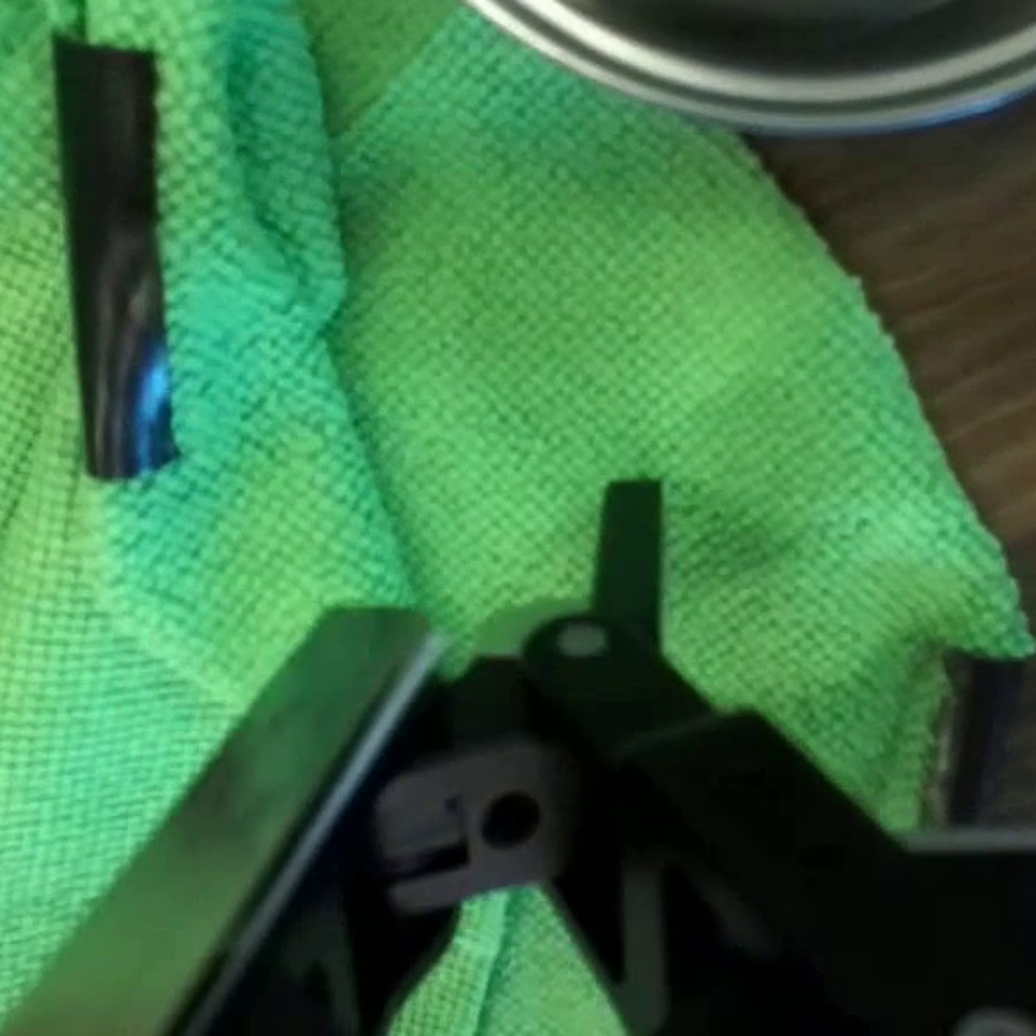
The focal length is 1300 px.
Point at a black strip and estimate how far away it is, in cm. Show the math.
Position in the image: (107, 78)
Endpoints: (103, 47), (129, 476)
Size in pixels = √((129 - 103)² + (476 - 47)²) = 430 px
Actual size ≈ 4.6 cm
Depth = focal length · actual size / size in pixels = 1300 · 4.6 / 430 = 13.9 cm
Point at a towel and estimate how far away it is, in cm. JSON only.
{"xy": [508, 300], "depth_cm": 15.7}
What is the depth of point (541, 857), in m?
0.118
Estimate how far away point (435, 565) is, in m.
0.169
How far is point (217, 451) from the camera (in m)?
0.152
